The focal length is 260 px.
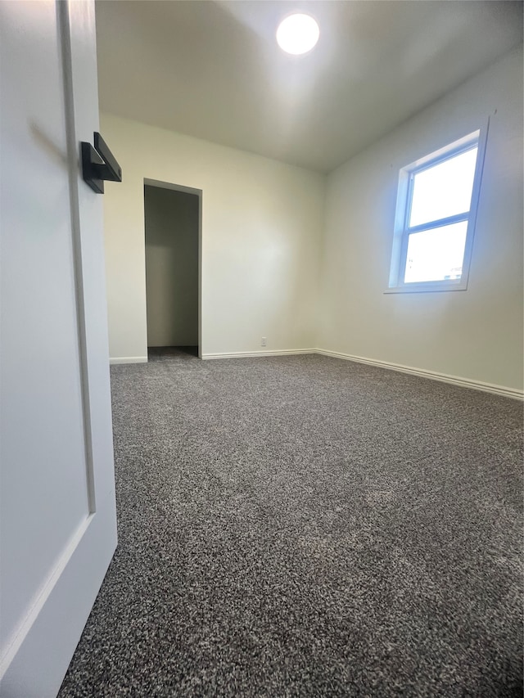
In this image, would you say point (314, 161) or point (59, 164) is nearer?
point (59, 164)

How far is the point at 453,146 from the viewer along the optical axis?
2.47 meters

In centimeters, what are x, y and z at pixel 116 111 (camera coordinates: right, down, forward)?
(-150, -246, 269)

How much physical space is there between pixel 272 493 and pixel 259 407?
0.84 m

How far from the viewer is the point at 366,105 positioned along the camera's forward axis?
2.57 meters

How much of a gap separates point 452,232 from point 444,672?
3.12 metres

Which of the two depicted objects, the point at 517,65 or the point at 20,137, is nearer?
the point at 20,137

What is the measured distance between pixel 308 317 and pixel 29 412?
12.8 ft

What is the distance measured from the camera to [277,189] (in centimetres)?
359

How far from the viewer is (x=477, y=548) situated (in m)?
0.74

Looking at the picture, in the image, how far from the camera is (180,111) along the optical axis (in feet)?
8.82

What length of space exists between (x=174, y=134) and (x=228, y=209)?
95 cm

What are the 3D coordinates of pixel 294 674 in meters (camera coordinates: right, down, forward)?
(0.06, 0.58, 0.46)

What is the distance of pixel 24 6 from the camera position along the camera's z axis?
353mm

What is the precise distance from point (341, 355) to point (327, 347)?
30 centimetres

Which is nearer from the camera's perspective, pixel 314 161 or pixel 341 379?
pixel 341 379

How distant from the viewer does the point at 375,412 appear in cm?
172

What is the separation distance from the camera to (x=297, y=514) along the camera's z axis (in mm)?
838

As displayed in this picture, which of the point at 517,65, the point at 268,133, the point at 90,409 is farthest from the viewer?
the point at 268,133

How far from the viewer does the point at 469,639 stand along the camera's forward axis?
524mm

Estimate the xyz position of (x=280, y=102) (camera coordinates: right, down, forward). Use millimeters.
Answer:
(182, -2436, 2568)

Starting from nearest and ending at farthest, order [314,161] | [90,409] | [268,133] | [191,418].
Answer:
[90,409]
[191,418]
[268,133]
[314,161]

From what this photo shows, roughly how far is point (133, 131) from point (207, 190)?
0.92 m
